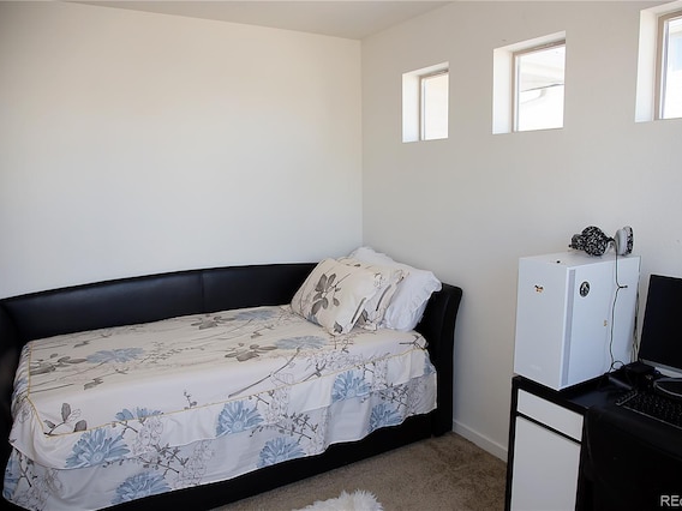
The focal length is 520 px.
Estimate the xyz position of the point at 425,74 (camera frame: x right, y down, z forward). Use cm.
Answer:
(54, -114, 325)

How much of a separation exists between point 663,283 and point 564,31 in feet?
3.86

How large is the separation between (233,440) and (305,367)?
1.45 ft

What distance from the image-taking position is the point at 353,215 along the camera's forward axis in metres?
3.75

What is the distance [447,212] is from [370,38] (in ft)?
4.60

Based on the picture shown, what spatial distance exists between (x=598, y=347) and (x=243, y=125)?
242 centimetres

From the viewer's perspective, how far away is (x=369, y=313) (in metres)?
2.81

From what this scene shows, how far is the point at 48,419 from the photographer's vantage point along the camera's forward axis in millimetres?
1979

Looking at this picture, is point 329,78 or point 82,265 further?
point 329,78

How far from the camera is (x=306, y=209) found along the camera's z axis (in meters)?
3.59

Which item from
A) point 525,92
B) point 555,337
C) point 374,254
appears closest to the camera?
point 555,337

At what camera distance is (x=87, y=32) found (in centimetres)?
282

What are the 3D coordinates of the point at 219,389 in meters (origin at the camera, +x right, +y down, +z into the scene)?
(-0.52, 0.58, 2.23)

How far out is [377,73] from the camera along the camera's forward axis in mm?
3487

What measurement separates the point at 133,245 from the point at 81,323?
516 millimetres

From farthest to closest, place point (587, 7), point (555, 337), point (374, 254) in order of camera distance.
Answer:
point (374, 254) → point (587, 7) → point (555, 337)

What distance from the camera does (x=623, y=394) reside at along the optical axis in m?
1.78

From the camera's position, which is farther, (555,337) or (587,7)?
(587,7)

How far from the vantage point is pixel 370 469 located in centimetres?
262

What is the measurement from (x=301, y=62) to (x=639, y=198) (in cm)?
229

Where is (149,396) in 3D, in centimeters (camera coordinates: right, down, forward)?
(-78, 58, 213)

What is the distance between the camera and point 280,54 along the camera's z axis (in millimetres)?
3369

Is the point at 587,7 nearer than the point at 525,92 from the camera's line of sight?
Yes
